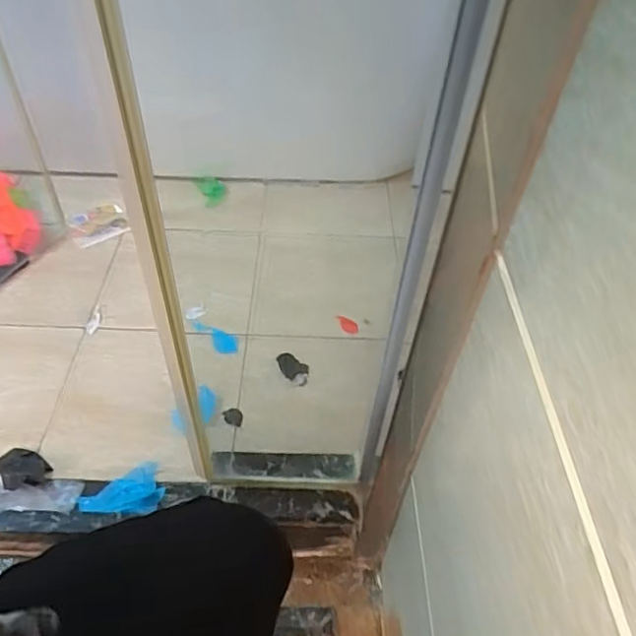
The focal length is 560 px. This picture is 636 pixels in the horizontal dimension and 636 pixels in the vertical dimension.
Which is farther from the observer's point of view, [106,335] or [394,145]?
[394,145]

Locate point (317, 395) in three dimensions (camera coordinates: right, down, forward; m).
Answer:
(-0.001, 0.132, 0.947)

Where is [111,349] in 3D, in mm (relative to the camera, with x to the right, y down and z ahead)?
(-373, 56, 1003)

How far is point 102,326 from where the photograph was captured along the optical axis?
104.0cm

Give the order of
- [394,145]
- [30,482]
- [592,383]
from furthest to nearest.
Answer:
1. [394,145]
2. [30,482]
3. [592,383]

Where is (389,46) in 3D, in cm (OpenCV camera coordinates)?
(10.2, -38.8, 79.4)

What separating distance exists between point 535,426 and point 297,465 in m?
0.49

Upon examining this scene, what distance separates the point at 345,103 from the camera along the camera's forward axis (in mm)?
937

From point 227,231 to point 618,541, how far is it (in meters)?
1.11

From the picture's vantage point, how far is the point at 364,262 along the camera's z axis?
1.15 m

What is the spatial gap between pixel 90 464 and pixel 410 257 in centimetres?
64.6

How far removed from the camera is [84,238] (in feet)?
3.91

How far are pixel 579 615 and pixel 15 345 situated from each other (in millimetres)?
1012

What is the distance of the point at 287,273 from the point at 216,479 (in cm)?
54.6

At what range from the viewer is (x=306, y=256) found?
1178 millimetres

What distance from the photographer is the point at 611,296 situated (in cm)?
22.7

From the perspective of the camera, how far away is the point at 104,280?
1.10m

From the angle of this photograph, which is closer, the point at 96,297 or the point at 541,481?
the point at 541,481

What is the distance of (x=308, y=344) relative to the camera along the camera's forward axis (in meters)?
1.03

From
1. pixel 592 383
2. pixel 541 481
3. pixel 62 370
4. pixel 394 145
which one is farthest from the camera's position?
pixel 394 145

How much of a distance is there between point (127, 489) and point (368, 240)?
2.239 ft

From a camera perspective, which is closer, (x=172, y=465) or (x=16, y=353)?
(x=172, y=465)

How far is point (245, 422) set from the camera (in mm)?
917
